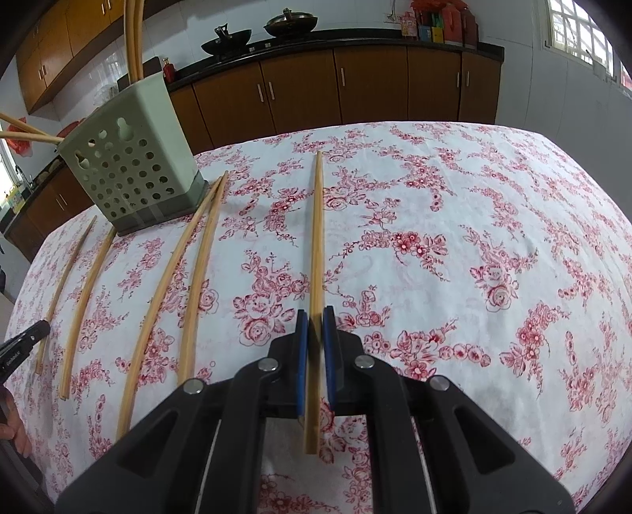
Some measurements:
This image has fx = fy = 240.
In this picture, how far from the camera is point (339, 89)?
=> 106cm or so.
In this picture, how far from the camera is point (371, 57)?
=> 91cm or so.
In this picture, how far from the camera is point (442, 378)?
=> 7cm or so.
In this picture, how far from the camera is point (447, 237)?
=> 15cm or so.
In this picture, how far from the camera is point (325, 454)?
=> 8cm or so.
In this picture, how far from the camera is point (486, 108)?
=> 110cm or so.
